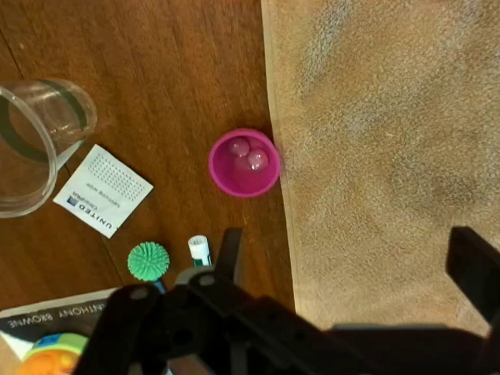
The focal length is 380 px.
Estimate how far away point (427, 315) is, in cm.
43.1
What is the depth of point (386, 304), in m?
0.427
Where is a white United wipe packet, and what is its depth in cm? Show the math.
Location: (102, 191)
Edges: (74, 171), (130, 214)
Span in the image = √((130 − 74)² + (214 − 171)²) = 71 px
True span ≈ 6.5 cm
Depth = focal length × true span ÷ span in the image = 380 × 6.5 ÷ 71 = 34.8 cm
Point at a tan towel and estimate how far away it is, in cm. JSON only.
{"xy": [435, 130], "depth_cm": 33.4}
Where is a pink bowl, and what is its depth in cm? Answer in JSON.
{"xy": [247, 182], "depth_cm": 35.1}
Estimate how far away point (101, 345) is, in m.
0.088
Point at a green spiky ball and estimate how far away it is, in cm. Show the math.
Location: (148, 262)
Edges: (126, 262), (167, 268)
Span in the image = √((167 − 126)² + (268 − 262)²) = 41 px
True span ≈ 4.0 cm
Depth = focal length × true span ÷ span in the image = 380 × 4.0 ÷ 41 = 37.1 cm
